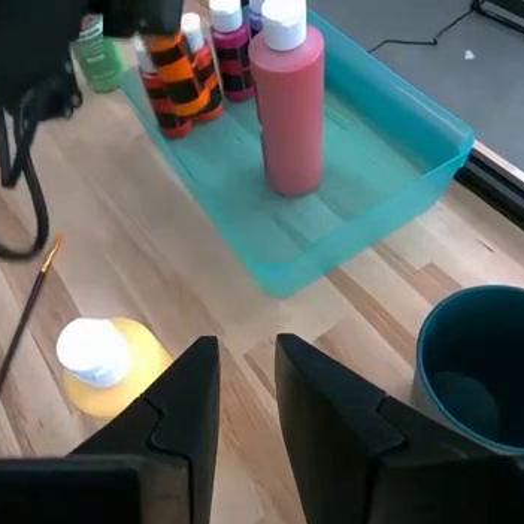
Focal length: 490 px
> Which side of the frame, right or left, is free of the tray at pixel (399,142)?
left
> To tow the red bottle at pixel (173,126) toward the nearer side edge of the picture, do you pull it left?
yes
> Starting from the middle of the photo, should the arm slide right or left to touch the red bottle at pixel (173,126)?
left
